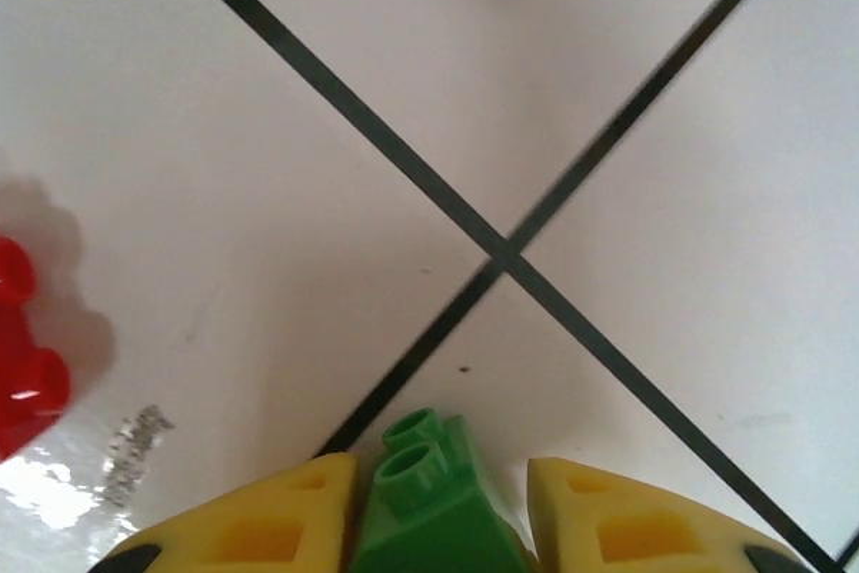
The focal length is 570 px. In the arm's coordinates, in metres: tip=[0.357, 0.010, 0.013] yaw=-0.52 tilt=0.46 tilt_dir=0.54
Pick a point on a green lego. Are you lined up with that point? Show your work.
Green lego: pixel (436, 533)
Going straight down, the gripper lands at: (427, 472)
Error right in the image: about -0.007 m
Error up in the image: about 0.006 m (measured in the arm's xy plane; from this camera angle, the point appears below the landing spot)
Image right, in the arm's axes = (cos(yaw), sin(yaw)) = (cos(-0.52), sin(-0.52)) = (0.868, -0.497)
Image up, in the arm's axes = (-sin(yaw), cos(yaw)) = (0.497, 0.868)
Move = error right * image right + error up * image up = -0.007 * (0.868, -0.497) + 0.006 * (0.497, 0.868) = (-0.003, 0.009) m
Target = tip + move = (0.357, 0.010) + (-0.003, 0.009) = (0.354, 0.019) m
Distance to move = sqrt((-0.003)^2 + 0.009^2) = 0.009 m
Lined up (within 0.02 m)? 0.009 < 0.02, so yes
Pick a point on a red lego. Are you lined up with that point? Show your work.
Red lego: pixel (7, 347)
Going straight down, the gripper lands at: (427, 472)
Error right in the image: about -0.063 m
Error up in the image: about 0.025 m
Image right, in the arm's axes = (cos(yaw), sin(yaw)) = (cos(-0.52), sin(-0.52)) = (0.868, -0.497)
Image up, in the arm's axes = (-sin(yaw), cos(yaw)) = (0.497, 0.868)
Move = error right * image right + error up * image up = -0.063 * (0.868, -0.497) + 0.025 * (0.497, 0.868) = (-0.042, 0.053) m
Target = tip + move = (0.357, 0.010) + (-0.042, 0.053) = (0.315, 0.063) m
Distance to move = sqrt((-0.042)^2 + 0.053^2) = 0.068 m
Lined up (within 0.02 m)? 0.068 >= 0.02, so no
